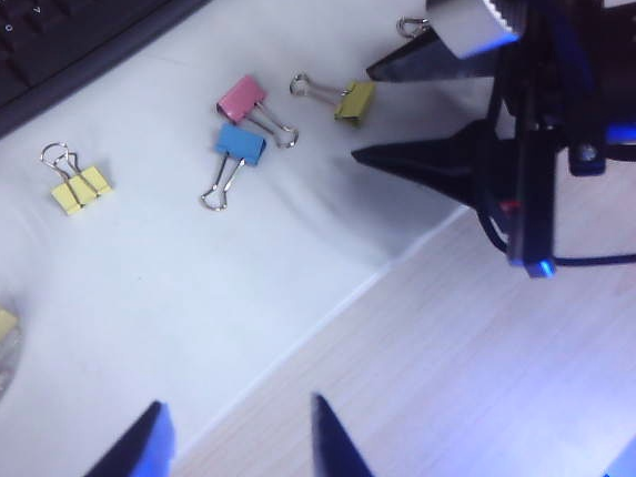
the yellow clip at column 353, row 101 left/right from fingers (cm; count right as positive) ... 4.4
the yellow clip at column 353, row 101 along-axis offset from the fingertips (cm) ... 22.2
